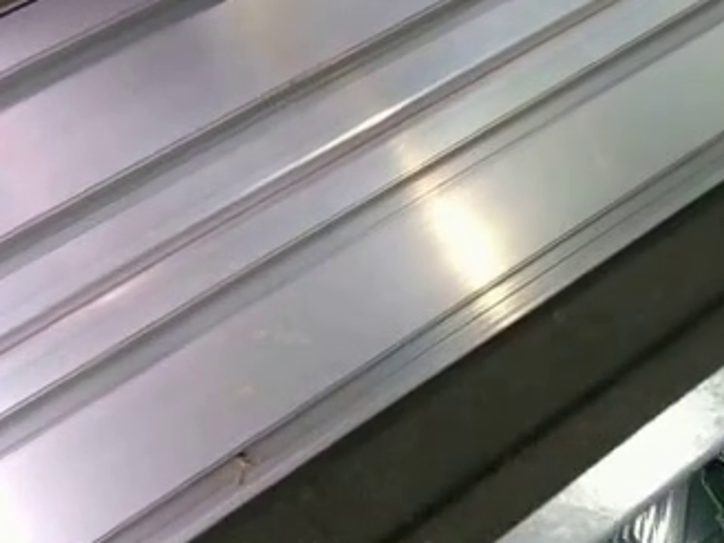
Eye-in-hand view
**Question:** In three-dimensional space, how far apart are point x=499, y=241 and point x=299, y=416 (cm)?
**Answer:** 7.6 centimeters.

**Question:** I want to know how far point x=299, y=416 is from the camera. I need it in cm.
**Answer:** 23.6 centimeters.

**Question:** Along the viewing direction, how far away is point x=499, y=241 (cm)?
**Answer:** 25.3 centimeters.

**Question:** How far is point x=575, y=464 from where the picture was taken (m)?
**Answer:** 0.067 meters.

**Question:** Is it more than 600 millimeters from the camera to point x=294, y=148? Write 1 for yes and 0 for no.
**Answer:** 0

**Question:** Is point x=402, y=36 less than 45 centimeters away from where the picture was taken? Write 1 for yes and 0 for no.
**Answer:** 1

